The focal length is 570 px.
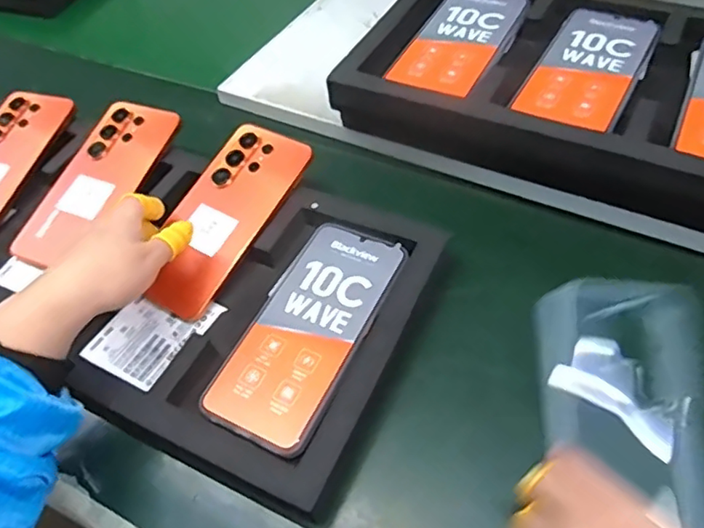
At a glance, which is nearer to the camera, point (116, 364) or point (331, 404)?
point (331, 404)

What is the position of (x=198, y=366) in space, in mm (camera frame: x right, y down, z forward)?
(-108, 73, 410)

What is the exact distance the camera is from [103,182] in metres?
0.507

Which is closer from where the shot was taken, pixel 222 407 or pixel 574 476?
pixel 574 476

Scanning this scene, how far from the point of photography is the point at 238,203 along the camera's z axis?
0.470 meters

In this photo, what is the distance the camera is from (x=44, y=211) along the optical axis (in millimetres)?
507

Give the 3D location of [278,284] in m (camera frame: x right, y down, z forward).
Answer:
(-0.056, 0.015, 0.439)

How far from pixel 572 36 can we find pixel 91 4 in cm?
68.8

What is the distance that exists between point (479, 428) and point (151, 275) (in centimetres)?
24.2

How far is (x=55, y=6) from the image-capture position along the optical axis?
792 mm

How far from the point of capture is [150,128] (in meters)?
0.529

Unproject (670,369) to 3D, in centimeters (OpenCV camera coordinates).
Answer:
(18.8, 6.2, 33.2)

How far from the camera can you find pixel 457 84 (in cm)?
47.1

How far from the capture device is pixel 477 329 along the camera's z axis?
0.416 meters

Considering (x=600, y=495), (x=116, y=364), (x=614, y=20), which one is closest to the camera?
(x=600, y=495)

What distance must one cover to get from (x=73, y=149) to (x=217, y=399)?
0.987 feet

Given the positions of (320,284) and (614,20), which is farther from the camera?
(614,20)

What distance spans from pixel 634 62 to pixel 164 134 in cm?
40.9

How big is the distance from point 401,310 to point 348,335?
41 millimetres

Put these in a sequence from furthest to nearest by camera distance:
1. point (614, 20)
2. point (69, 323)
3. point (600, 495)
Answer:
point (614, 20) > point (69, 323) > point (600, 495)

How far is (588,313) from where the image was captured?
13.50 inches

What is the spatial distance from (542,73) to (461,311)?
0.211 meters

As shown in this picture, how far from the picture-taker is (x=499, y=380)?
1.286 ft
